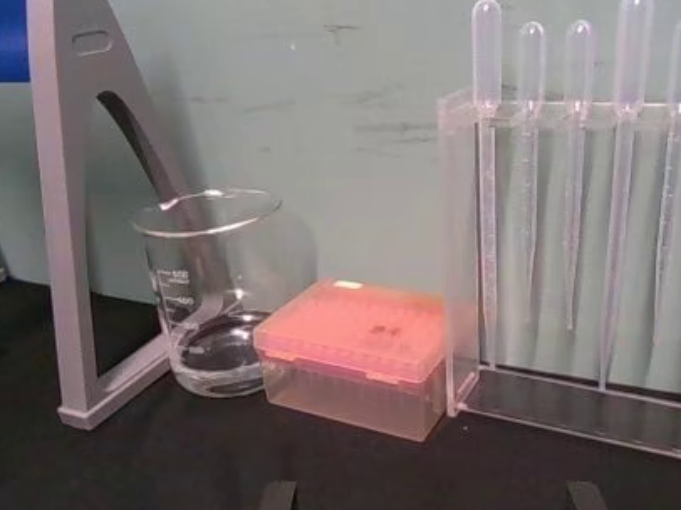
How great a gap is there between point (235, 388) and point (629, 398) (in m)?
0.249

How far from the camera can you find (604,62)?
0.336 meters

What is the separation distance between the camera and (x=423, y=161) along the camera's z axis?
0.415 metres

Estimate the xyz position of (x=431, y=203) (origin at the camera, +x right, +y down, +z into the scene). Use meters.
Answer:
(0.059, -0.032, 0.423)

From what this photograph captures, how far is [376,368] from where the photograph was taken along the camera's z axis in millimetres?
367

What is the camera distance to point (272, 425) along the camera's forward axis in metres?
0.402

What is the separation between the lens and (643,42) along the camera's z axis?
1.044ft

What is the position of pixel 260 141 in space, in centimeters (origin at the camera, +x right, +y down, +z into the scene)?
(-5.4, -7.8, 47.1)

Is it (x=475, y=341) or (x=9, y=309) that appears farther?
(x=9, y=309)

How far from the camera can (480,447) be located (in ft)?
1.182

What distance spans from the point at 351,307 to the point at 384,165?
9.4cm

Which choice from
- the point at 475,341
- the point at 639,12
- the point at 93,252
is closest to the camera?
the point at 639,12

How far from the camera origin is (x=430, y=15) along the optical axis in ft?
1.238

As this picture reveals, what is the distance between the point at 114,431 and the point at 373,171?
9.03 inches

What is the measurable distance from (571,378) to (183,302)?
24.9 cm

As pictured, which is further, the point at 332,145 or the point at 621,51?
the point at 332,145

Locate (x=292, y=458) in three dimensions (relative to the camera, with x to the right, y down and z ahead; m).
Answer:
(-0.027, 0.115, 0.370)

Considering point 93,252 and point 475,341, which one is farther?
point 93,252

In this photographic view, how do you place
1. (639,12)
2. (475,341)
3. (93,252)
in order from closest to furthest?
1. (639,12)
2. (475,341)
3. (93,252)

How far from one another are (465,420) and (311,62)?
0.242 metres

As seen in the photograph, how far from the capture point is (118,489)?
36.3cm

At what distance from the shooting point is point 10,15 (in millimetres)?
402

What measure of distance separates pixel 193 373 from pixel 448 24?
0.869 ft
